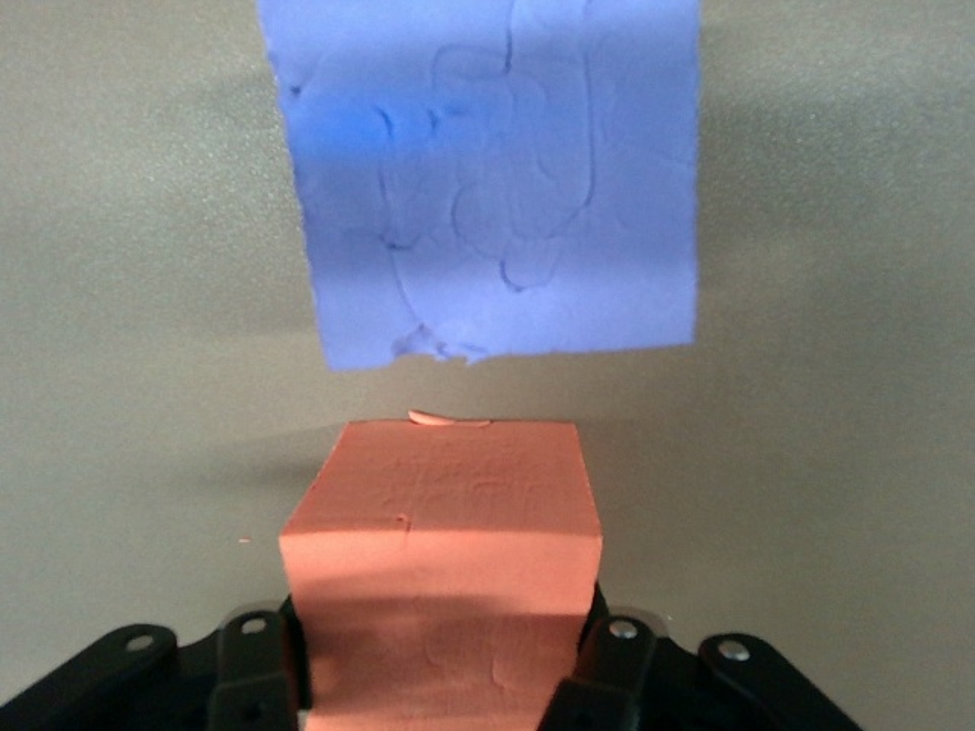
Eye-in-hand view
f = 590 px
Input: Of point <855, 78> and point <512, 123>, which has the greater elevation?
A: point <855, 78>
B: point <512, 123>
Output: B: point <512, 123>
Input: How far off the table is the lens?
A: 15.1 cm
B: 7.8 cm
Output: A: 15.1 cm
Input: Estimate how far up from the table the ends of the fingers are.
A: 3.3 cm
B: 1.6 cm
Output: B: 1.6 cm
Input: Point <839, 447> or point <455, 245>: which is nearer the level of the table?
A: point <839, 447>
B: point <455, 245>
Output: A: point <839, 447>
